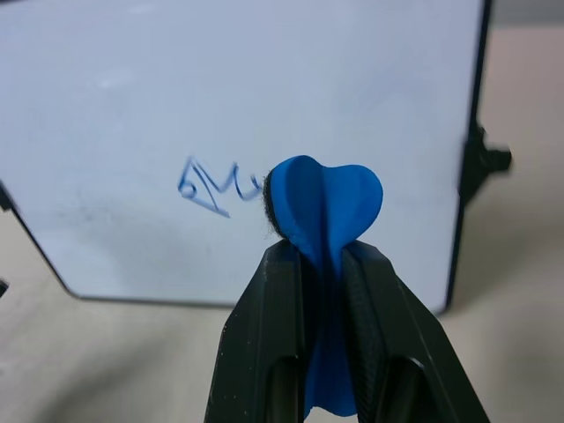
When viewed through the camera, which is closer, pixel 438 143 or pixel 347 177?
pixel 347 177

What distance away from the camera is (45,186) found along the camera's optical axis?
8.98 inches

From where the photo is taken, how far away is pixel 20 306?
303 mm

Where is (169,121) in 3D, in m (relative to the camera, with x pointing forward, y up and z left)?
(0.184, 0.048, 0.057)

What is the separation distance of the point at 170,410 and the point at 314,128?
195 mm

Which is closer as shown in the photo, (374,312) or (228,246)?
(374,312)

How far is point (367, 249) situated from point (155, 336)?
225 millimetres

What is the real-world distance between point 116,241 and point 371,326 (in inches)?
8.98

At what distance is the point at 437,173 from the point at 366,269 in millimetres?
123

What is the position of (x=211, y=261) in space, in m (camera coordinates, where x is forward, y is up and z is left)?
(0.242, -0.035, 0.046)

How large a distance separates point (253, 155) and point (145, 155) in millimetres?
64

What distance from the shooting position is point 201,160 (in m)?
0.196

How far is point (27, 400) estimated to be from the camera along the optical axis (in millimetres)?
242

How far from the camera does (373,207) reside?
0.087 m

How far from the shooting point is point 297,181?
88 millimetres

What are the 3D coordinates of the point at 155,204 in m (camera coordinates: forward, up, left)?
(0.221, 0.004, 0.077)

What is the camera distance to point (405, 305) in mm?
66

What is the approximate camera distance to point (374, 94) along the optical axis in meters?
0.157

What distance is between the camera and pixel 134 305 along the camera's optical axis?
0.280 m

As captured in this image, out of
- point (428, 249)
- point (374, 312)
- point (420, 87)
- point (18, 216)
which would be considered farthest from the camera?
point (18, 216)

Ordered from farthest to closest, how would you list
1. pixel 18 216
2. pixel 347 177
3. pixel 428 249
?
1. pixel 18 216
2. pixel 428 249
3. pixel 347 177

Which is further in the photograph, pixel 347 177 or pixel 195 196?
pixel 195 196

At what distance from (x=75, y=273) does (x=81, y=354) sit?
6.3cm
